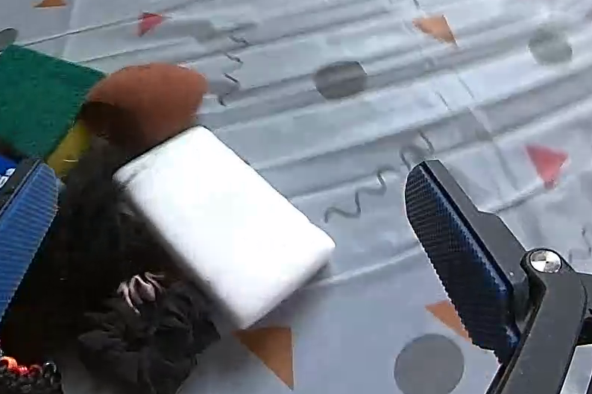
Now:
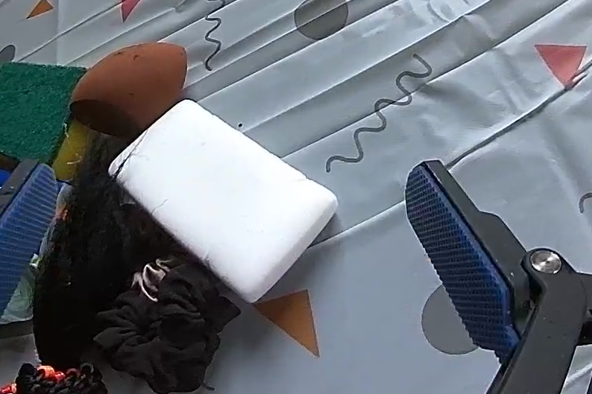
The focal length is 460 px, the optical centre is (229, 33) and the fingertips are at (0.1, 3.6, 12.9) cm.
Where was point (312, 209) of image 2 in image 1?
[314, 252]
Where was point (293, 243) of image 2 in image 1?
[290, 280]
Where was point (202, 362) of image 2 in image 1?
[181, 379]
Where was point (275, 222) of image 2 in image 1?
[278, 257]
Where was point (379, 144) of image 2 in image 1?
[376, 204]
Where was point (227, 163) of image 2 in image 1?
[236, 194]
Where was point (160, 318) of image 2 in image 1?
[156, 328]
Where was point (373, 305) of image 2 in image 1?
[352, 349]
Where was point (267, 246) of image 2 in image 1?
[267, 278]
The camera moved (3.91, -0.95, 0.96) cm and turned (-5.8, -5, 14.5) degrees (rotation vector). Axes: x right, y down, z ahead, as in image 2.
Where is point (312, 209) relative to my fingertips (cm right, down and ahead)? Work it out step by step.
In image 1: (314, 252)
Lens distortion: too large to triangulate
Depth by eye: about 17.4 cm
Right of the camera: about 3.4 cm
Down from the camera: about 7.1 cm
From the fingertips = (right, down, depth) - fingertips = (3.4, 7.1, 17.4) - (0.1, 3.6, 12.9) = (3.3, 3.5, 4.5) cm
Between the fingers? no
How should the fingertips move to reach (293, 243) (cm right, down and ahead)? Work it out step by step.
In image 1: (290, 280)
Lens distortion: too large to triangulate
Depth by eye: about 16.6 cm
Right of the camera: about 2.5 cm
Down from the camera: about 8.3 cm
From the fingertips = (right, down, depth) - fingertips = (2.5, 8.3, 16.6) - (0.1, 3.6, 12.9) = (2.4, 4.7, 3.7) cm
Between the fingers? no
